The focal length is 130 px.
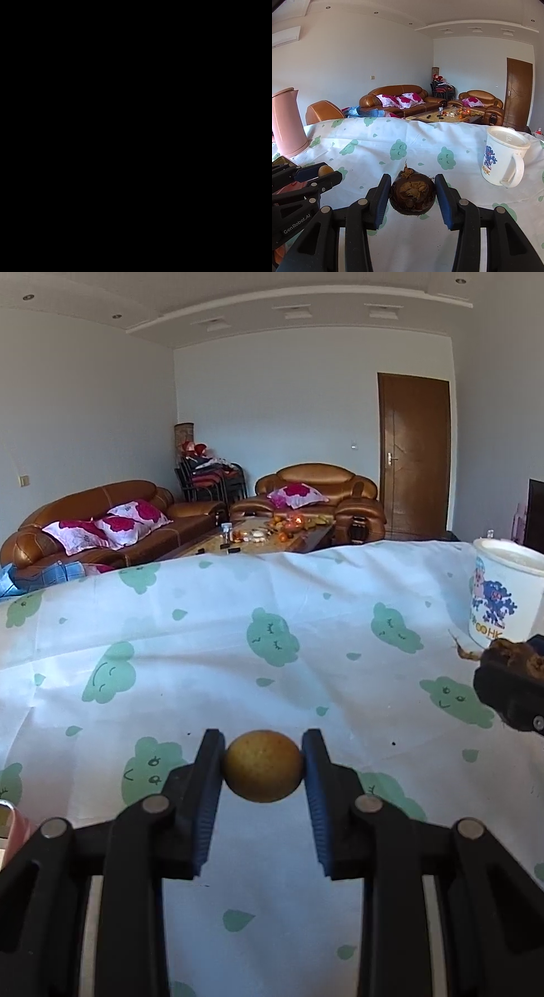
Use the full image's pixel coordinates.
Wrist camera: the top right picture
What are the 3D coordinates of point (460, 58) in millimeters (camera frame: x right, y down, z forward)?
(1680, -2590, 3385)

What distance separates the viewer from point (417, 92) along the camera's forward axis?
11.110 feet

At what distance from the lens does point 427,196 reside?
3.84 inches

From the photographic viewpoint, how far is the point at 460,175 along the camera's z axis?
0.771 ft

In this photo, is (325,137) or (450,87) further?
(450,87)

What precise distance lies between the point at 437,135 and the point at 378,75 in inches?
116.51

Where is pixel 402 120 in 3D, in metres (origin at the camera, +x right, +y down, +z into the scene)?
(-0.015, -0.045, 0.368)

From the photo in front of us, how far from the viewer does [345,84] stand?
226.2 cm

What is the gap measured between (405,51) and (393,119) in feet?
11.89

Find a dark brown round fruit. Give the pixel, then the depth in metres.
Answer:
(412, 194), 0.096 metres

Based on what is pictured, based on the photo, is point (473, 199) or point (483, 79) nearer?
point (473, 199)

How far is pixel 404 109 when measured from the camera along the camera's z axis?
8.102 feet

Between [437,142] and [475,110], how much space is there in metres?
2.79

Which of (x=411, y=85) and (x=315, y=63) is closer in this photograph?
(x=315, y=63)

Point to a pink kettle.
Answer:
[286,123]

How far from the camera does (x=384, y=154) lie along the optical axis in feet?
1.03

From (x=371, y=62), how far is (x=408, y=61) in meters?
1.20

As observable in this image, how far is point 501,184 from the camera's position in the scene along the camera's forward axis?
0.620ft

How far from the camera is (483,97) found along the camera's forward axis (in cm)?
297.6
